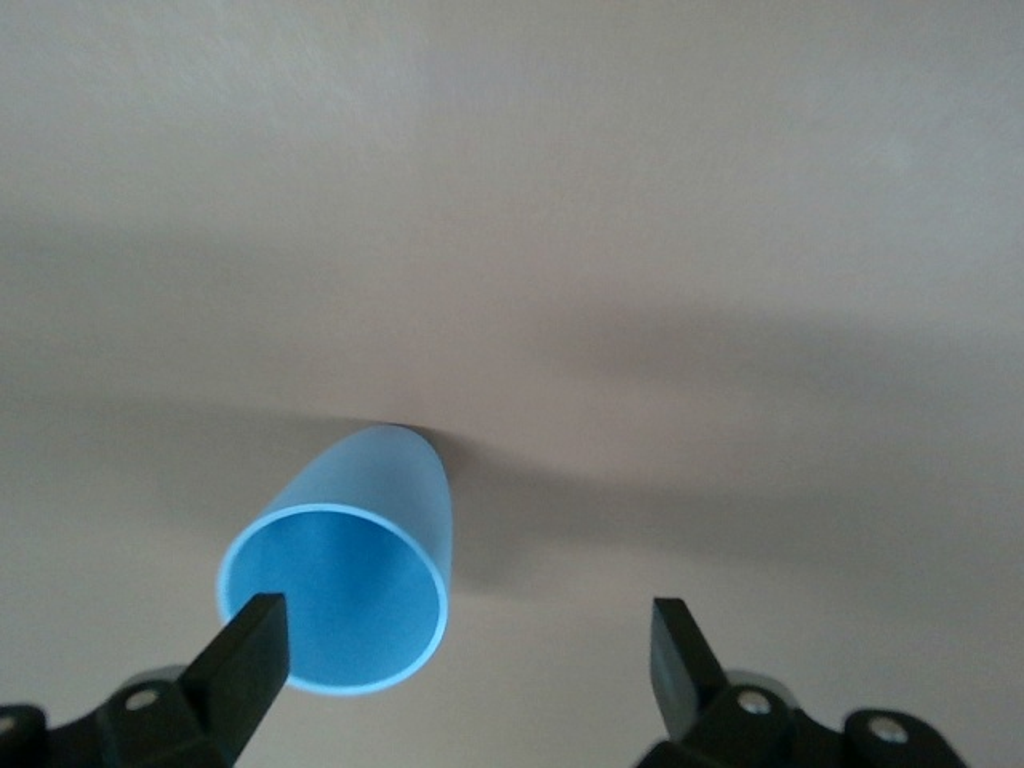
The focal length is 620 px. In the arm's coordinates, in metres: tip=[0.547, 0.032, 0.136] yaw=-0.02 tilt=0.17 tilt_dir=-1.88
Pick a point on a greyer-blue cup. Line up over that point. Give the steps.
Greyer-blue cup: pixel (354, 540)
Where the gripper would land: (504, 429)
Gap right in the picture ~ -0.070 m
Gap up in the picture ~ -0.045 m
Picture right, in the arm's axes = (cos(yaw), sin(yaw)) = (cos(-0.02), sin(-0.02)) = (1.000, -0.020)
Picture up, in the arm's axes = (-sin(yaw), cos(yaw)) = (0.020, 1.000)
Move = gap right * picture right + gap up * picture up = -0.070 * (1.000, -0.020) + (-0.045) * (0.020, 1.000) = (-0.071, -0.044) m
Target = tip + move = (0.547, 0.032) + (-0.071, -0.044) = (0.476, -0.012) m
Distance to move = sqrt((-0.071)**2 + (-0.044)**2) = 0.084 m
Already lined up (within 0.02 m)? 0.084 >= 0.02, so no
